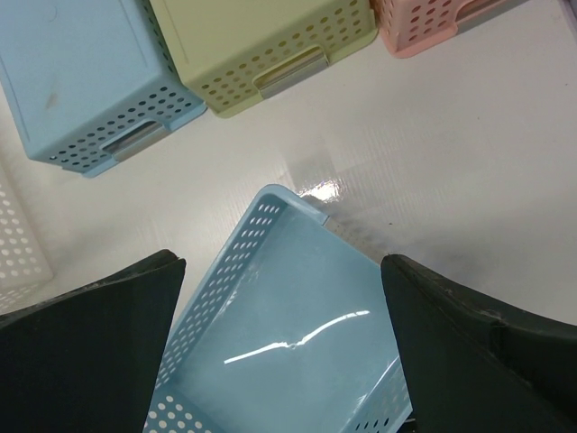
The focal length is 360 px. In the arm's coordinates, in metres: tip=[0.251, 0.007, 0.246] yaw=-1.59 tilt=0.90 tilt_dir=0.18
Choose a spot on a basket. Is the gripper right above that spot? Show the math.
Basket: at (265, 45)
Going straight down, the gripper lands at: (330, 236)
Error right in the picture ≈ -0.061 m
Error up in the picture ≈ 0.177 m
Picture right, in the arm's axes = (cos(yaw), sin(yaw)) = (cos(-1.59), sin(-1.59)) = (-0.019, -1.000)
Picture up, in the arm's axes = (-sin(yaw), cos(yaw)) = (1.000, -0.019)
Move = error right × picture right + error up × picture up = -0.061 × (-0.019, -1.000) + 0.177 × (1.000, -0.019) = (0.178, 0.058) m
Goal = tip + move = (0.251, 0.007) + (0.178, 0.058) = (0.429, 0.065) m
Length of the move = √(0.178² + 0.058²) = 0.187 m
Lined up (within 0.02 m)? 0.187 ≥ 0.02, so no
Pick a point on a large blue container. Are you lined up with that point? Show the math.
Large blue container: at (281, 346)
Going straight down, the gripper lands at: (330, 236)
Error right in the picture ≈ -0.065 m
Error up in the picture ≈ -0.130 m
Picture right, in the arm's axes = (cos(yaw), sin(yaw)) = (cos(-1.59), sin(-1.59)) = (-0.019, -1.000)
Picture up, in the arm's axes = (-sin(yaw), cos(yaw)) = (1.000, -0.019)
Move = error right × picture right + error up × picture up = -0.065 × (-0.019, -1.000) + (-0.130) × (1.000, -0.019) = (-0.129, 0.067) m
Goal = tip + move = (0.251, 0.007) + (-0.129, 0.067) = (0.122, 0.074) m
Length of the move = √((-0.129)² + 0.067²) = 0.145 m
Lined up (within 0.02 m)? 0.145 ≥ 0.02, so no
